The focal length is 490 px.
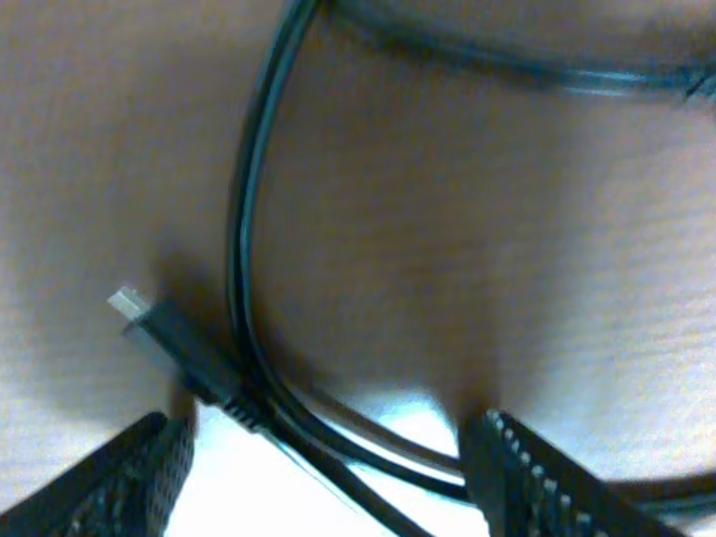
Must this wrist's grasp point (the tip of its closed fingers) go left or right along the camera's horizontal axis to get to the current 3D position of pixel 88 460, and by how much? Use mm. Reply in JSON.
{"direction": "left", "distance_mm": 33}

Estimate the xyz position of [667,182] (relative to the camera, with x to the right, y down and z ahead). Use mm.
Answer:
(52, -14, 85)

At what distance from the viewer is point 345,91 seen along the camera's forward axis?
3.10 inches

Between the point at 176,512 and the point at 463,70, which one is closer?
the point at 463,70

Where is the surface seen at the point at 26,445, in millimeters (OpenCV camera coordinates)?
(-69, 37, 95)

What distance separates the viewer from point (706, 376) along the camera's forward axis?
0.095 meters

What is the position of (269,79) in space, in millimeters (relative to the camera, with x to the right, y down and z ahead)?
(-14, -31, 78)

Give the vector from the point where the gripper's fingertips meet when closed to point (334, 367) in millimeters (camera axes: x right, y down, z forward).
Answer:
(3, -15, -3)

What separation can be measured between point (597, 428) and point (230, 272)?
7.7 centimetres

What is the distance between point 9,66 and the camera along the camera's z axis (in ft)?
0.249

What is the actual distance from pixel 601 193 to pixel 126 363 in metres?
0.092

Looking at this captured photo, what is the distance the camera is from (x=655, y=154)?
0.083 meters

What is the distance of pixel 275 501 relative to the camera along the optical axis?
10.1cm

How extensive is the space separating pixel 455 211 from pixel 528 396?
0.129ft

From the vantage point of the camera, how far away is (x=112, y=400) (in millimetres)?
93

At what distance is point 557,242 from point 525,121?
0.071 feet

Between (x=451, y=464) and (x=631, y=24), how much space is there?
0.084 m

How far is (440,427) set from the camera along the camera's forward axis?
0.096 m

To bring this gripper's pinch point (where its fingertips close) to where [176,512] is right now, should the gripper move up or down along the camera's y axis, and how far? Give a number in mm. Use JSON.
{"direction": "down", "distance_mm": 18}

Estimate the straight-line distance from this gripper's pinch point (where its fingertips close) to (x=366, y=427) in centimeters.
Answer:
0.9

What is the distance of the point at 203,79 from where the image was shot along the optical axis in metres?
0.078

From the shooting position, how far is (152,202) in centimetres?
8.3
